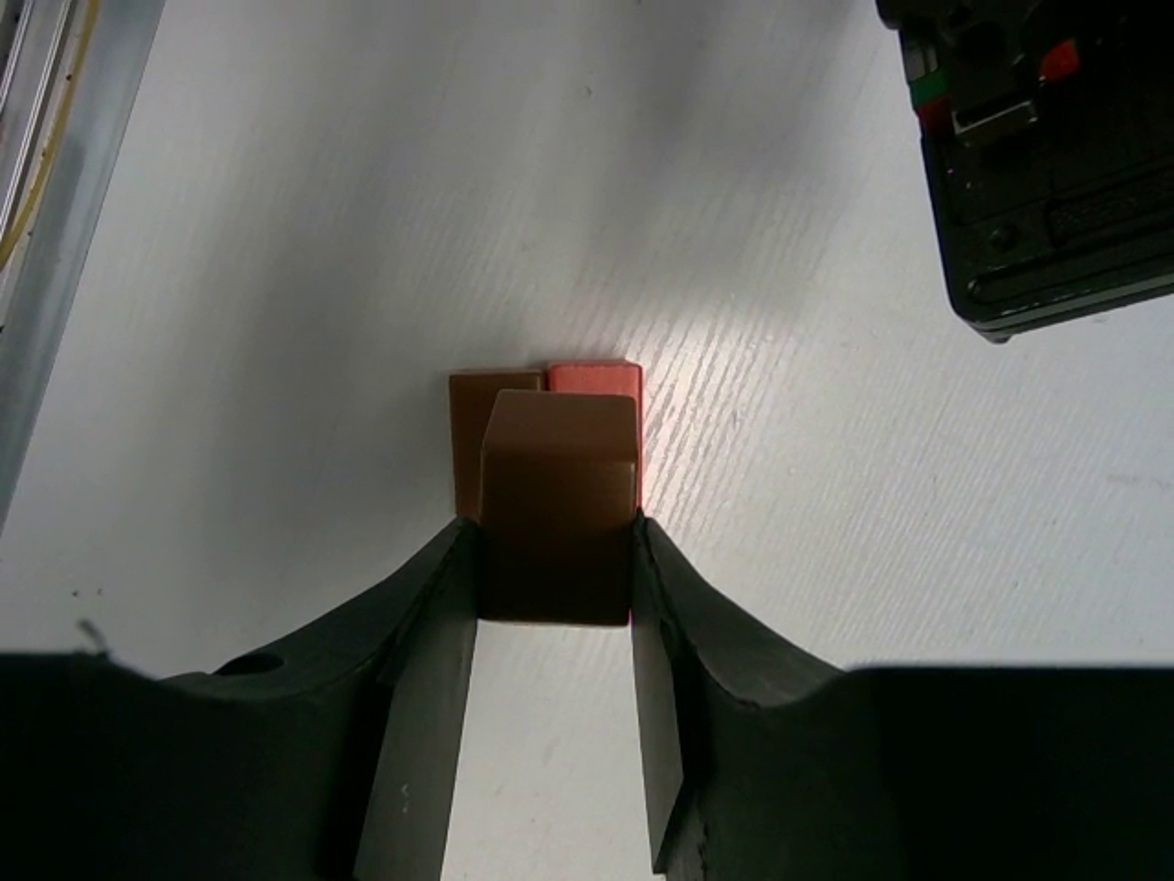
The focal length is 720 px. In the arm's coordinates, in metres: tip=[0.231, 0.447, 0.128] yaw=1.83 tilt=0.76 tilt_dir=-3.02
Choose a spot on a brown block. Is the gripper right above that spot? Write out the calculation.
Brown block: pixel (560, 454)
Where the gripper would land: (557, 531)
Gap right in the image ≈ 0.000 m
Gap up in the image ≈ 0.018 m
Image right, in the arm's axes = (cos(yaw), sin(yaw)) = (cos(1.83), sin(1.83)) = (-0.256, 0.967)
Image up, in the arm's axes = (-sin(yaw), cos(yaw)) = (-0.967, -0.256)
Move = gap right · image right + gap up · image up = 0.000 · (-0.256, 0.967) + 0.018 · (-0.967, -0.256) = (-0.017, -0.005) m
Goal = tip + move = (0.231, 0.447) + (-0.017, -0.005) = (0.214, 0.442) m
Distance to move = √((-0.017)² + (-0.005)²) = 0.018 m
Lined up (within 0.02 m)? 0.018 < 0.02, so yes
